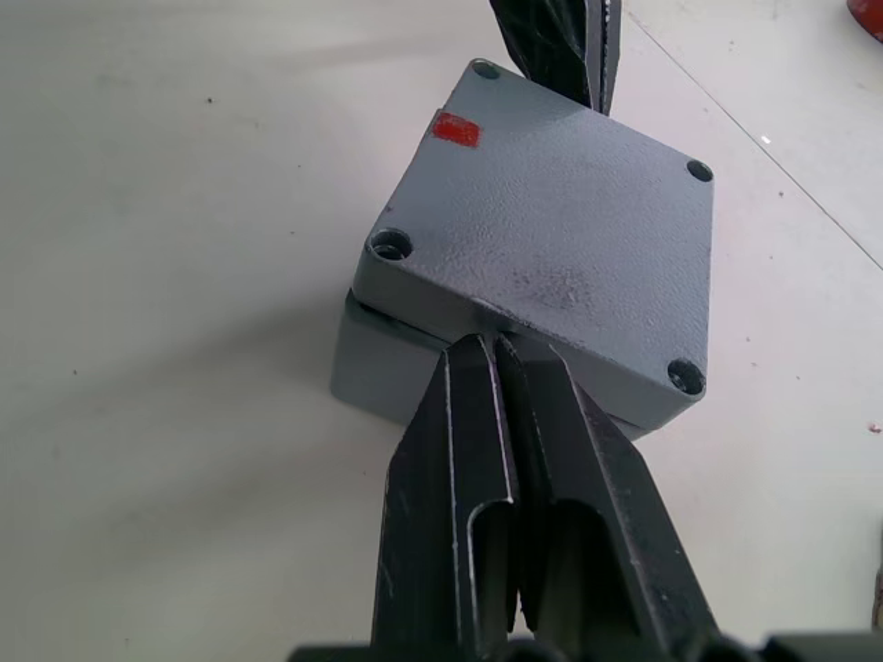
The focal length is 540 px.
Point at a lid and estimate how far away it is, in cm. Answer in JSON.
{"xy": [552, 240], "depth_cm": 10.7}
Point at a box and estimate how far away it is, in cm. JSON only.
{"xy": [381, 360], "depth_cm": 11.8}
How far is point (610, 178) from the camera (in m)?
0.12
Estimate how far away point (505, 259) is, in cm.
10.1
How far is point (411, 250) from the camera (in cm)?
9.7
